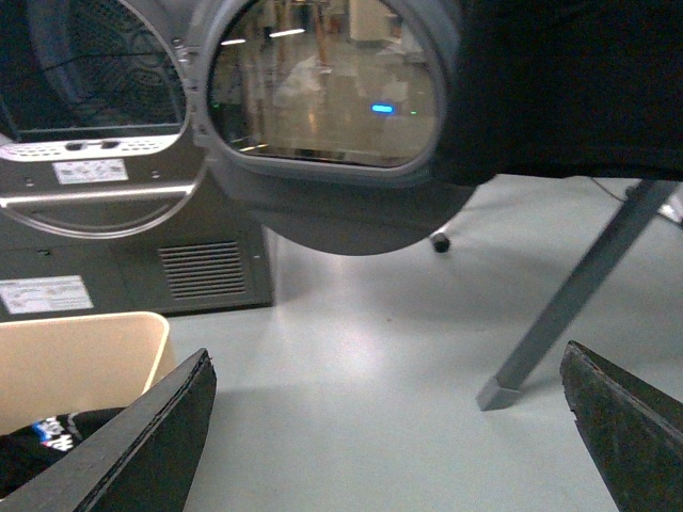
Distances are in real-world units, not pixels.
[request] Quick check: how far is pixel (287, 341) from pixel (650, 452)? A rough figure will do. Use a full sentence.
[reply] The vector from pixel (287, 341) to pixel (650, 452) has a length of 86 centimeters.
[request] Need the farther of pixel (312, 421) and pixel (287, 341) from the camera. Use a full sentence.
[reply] Of pixel (312, 421) and pixel (287, 341), the more distant from the viewpoint is pixel (287, 341).
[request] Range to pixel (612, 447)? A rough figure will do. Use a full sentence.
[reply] The image puts pixel (612, 447) at a depth of 8 centimeters.
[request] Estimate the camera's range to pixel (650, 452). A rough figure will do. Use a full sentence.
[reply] The camera's distance to pixel (650, 452) comes out to 7 centimeters.
